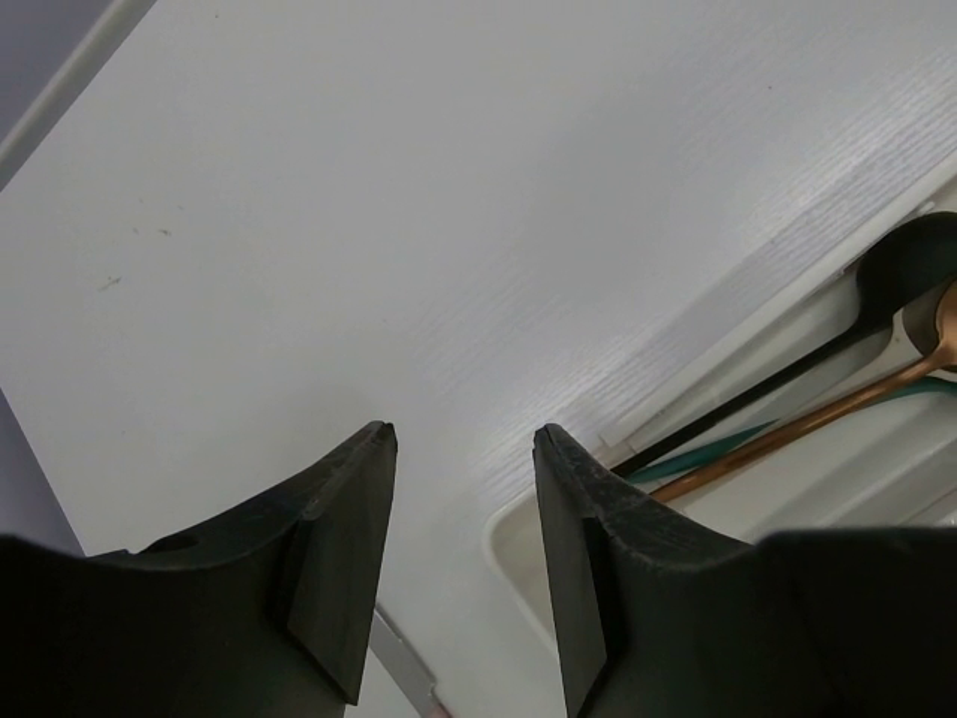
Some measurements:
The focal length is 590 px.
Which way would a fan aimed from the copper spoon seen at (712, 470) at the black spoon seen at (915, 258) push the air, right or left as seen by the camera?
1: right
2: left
1: right
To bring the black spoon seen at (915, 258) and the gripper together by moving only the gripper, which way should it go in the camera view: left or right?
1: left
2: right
2: right
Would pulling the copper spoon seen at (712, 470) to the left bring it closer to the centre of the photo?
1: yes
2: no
1: yes
